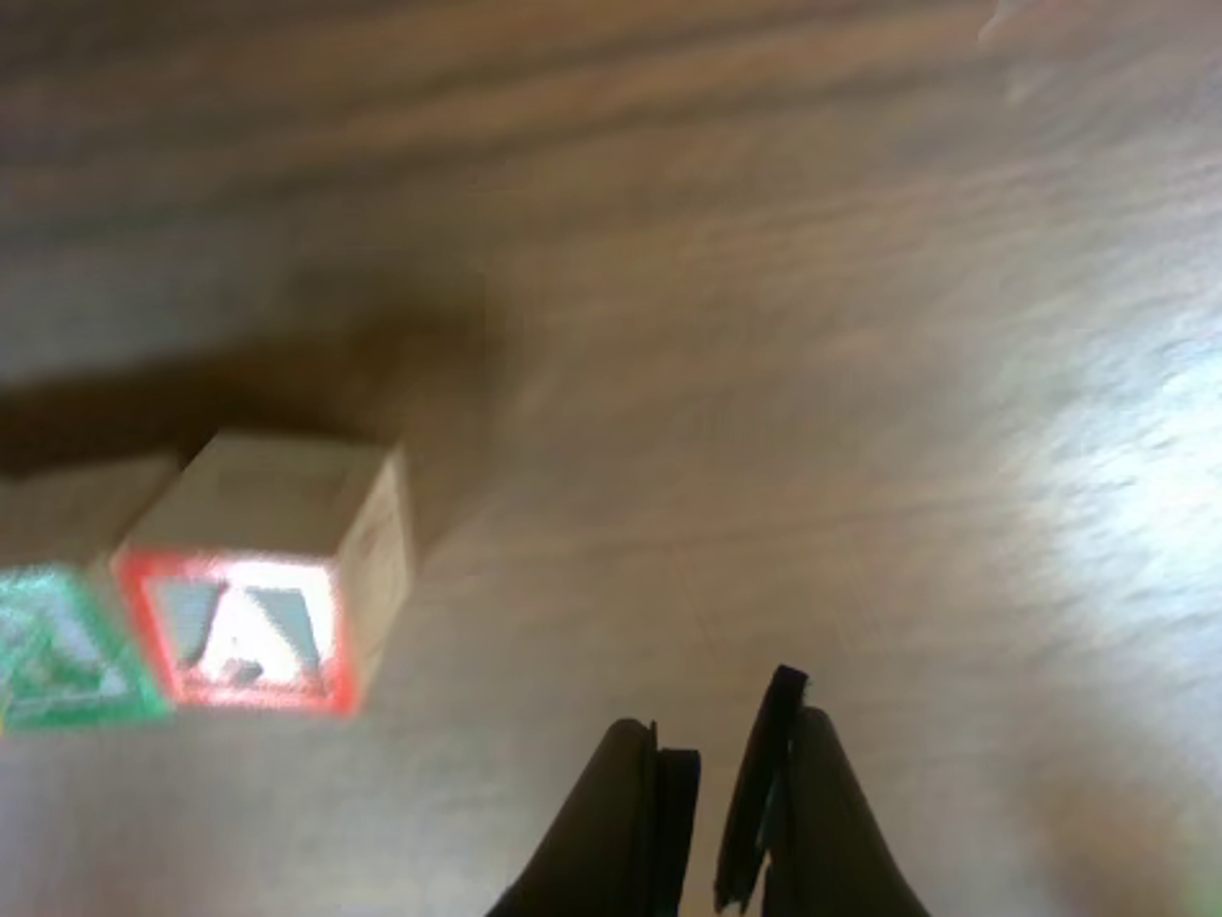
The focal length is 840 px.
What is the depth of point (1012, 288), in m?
0.120
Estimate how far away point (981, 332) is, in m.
0.124
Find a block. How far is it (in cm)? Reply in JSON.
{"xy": [263, 561], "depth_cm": 11.4}
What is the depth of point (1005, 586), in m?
0.150
